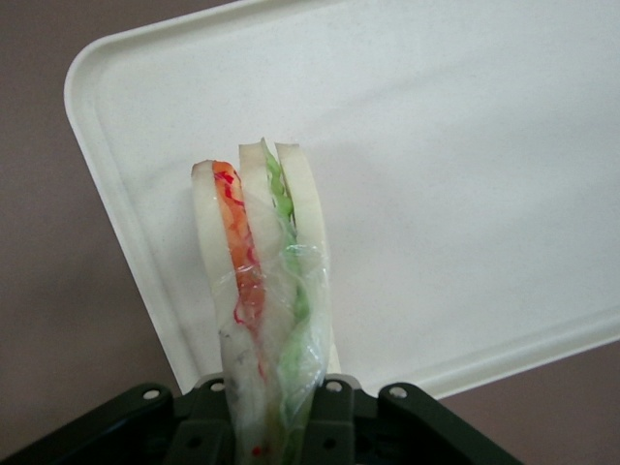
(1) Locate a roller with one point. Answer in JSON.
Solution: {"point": null}
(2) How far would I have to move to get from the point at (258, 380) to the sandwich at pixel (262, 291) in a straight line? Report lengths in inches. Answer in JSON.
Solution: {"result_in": 1.0}
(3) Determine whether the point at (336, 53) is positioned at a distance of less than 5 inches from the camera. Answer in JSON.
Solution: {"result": false}
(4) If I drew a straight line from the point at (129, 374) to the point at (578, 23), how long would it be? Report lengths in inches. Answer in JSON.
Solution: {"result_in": 13.9}
